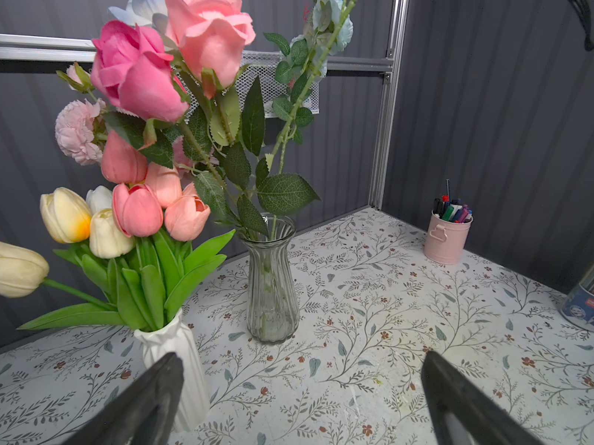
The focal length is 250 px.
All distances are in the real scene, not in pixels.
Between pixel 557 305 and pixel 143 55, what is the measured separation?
31.28 inches

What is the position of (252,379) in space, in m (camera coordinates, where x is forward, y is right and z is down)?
(0.411, -0.073, 0.242)

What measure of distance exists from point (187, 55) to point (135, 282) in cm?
19.5

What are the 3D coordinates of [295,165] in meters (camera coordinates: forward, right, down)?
(0.735, -0.004, -0.155)

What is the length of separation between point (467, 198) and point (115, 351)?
927 millimetres

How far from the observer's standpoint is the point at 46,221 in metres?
0.206

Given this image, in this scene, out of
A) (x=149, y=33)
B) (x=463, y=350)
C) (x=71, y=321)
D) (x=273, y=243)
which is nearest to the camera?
(x=149, y=33)

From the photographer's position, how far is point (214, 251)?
0.278 metres

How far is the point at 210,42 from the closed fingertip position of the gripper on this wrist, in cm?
19.4

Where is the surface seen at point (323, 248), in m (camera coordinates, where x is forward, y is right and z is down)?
(0.725, 0.077, 0.072)

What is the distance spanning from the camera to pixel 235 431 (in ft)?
1.152

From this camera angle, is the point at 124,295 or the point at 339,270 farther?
the point at 339,270

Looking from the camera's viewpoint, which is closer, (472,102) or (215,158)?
(215,158)

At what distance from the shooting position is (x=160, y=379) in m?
0.082

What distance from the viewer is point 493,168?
0.663m

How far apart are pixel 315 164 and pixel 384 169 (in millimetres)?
310

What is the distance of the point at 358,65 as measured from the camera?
72.3 cm

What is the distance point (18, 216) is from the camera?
44.6 centimetres

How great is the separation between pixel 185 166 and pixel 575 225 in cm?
81.3

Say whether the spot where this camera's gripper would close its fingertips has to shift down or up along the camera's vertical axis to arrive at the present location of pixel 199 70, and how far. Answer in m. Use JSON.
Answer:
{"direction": "up", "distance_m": 0.155}

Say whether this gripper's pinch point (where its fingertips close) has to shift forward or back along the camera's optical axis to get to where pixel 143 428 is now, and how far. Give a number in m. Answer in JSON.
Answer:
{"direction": "back", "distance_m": 0.017}

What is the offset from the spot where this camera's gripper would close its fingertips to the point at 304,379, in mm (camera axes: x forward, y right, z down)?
(315, 12, 191)

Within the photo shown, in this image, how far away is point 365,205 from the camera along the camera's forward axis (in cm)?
99.7

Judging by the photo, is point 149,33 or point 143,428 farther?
point 149,33

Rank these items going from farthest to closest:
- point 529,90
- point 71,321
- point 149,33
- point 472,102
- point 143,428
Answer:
1. point 472,102
2. point 529,90
3. point 71,321
4. point 149,33
5. point 143,428

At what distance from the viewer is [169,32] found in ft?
0.566

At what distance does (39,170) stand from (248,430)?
532 millimetres
